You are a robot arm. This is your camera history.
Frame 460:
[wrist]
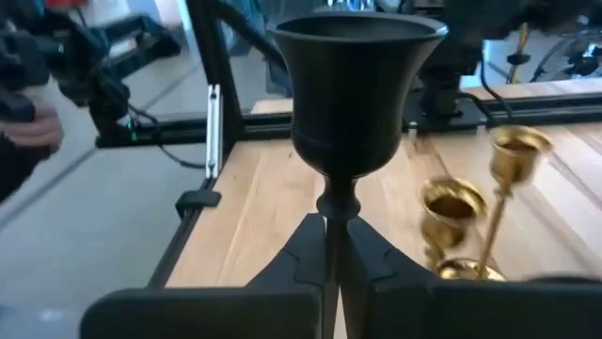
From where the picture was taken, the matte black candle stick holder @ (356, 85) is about 7cm away.
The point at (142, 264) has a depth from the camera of 143cm.
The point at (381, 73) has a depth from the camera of 7cm.
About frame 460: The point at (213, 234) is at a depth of 37cm.
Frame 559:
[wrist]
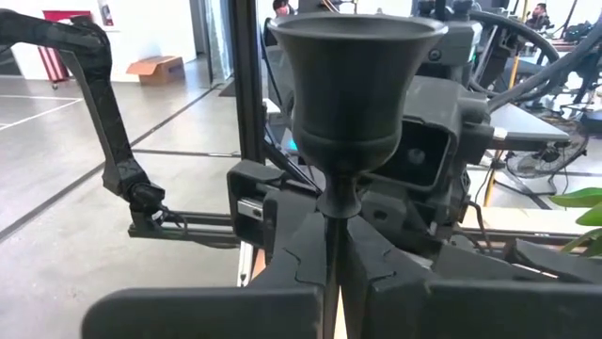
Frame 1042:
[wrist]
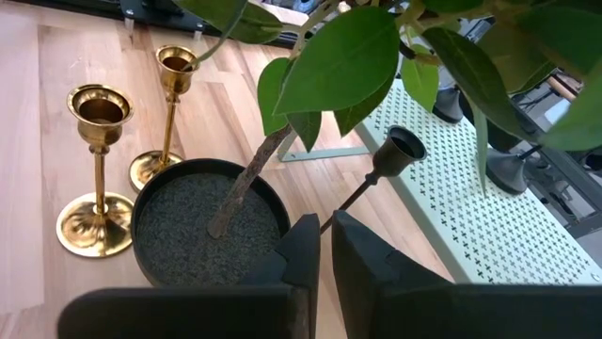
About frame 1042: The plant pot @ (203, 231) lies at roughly 24cm from the camera.
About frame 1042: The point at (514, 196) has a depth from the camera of 36cm.
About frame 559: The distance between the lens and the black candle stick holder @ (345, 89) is 7cm.
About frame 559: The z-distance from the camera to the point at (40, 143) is 306cm.
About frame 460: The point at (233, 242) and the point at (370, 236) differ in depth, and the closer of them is the point at (370, 236).
